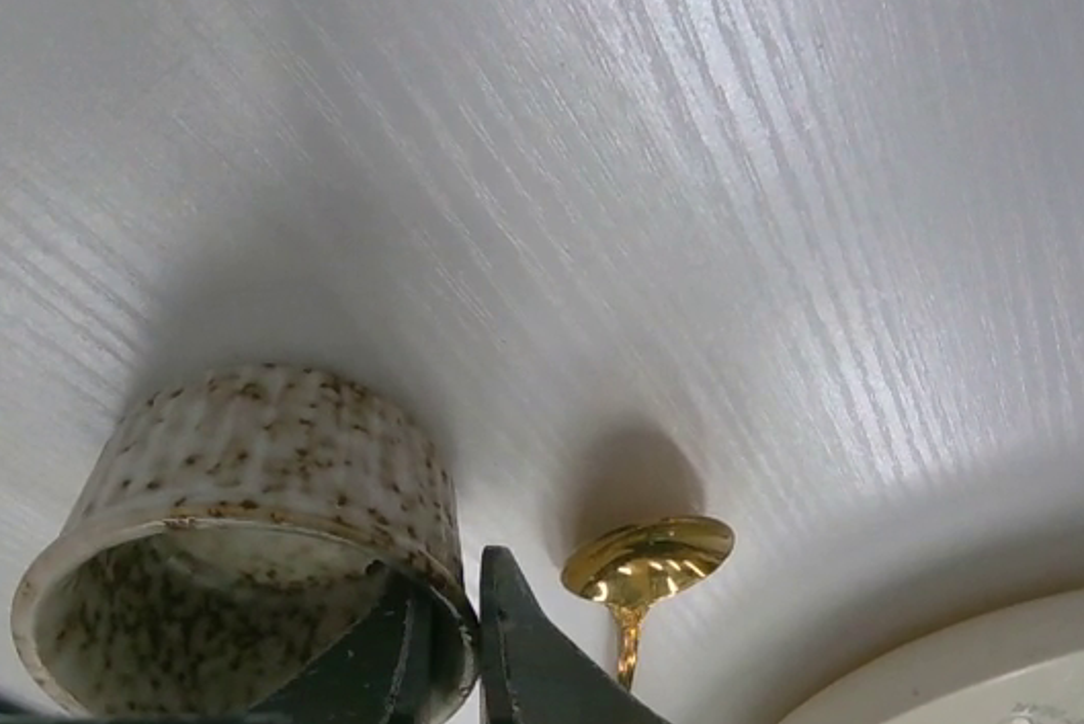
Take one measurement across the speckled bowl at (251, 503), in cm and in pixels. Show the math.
Physical size ≈ 5.5 cm
Edges: (60, 537), (457, 546)
Size in the image = sqrt((457 - 60)^2 + (546 - 537)^2) = 397 px
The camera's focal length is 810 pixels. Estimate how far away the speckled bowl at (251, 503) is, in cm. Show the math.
Distance from the camera = focal length * physical size / size in the image = 810 * 5.5 / 397 = 11.2 cm
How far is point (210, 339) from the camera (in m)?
0.130
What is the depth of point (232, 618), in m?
0.153
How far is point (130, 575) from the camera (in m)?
0.140
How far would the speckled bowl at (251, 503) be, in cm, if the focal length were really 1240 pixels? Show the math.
Distance from the camera = focal length * physical size / size in the image = 1240 * 5.5 / 397 = 17.2 cm
